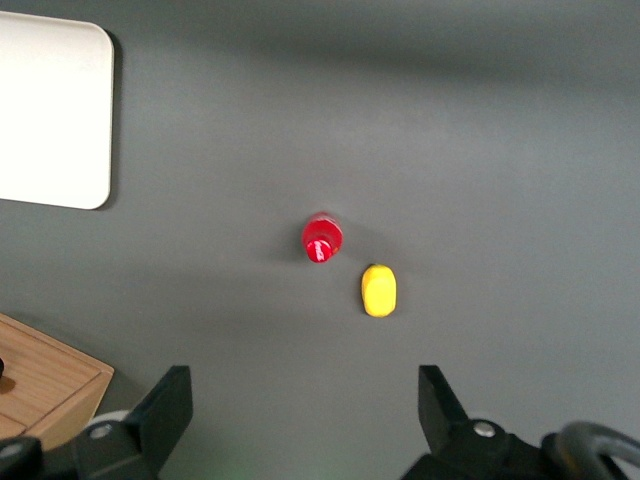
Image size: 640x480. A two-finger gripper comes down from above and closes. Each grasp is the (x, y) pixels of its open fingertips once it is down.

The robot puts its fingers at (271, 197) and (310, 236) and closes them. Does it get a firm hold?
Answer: No

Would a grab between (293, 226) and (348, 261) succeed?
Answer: Yes

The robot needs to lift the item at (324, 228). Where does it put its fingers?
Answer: [[319, 269], [321, 217]]

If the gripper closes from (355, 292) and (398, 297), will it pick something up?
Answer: Yes

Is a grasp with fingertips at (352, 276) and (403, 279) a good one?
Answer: Yes

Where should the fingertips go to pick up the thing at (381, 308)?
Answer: [[354, 286], [399, 288]]

